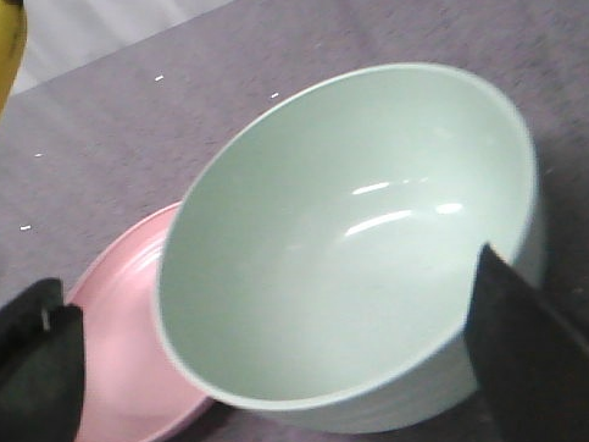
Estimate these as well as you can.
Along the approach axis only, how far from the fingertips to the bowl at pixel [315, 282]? 21.8 cm
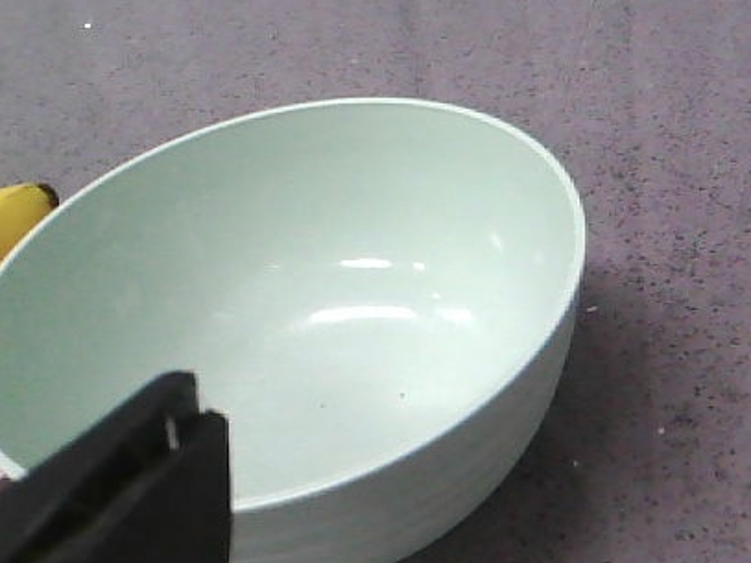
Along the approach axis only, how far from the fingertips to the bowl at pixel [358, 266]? 25.8 cm
